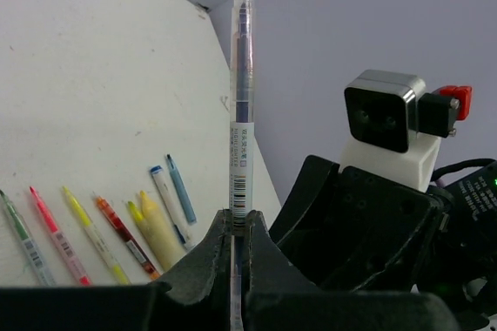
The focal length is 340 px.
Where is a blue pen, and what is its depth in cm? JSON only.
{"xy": [174, 172], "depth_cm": 48.7}
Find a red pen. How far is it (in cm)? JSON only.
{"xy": [119, 227], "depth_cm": 36.3}
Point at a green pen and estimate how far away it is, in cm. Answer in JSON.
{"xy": [17, 223], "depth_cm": 27.7}
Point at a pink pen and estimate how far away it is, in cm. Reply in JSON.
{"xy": [60, 240], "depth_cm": 30.0}
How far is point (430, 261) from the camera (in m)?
0.246
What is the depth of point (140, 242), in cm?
38.8
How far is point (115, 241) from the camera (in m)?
0.359
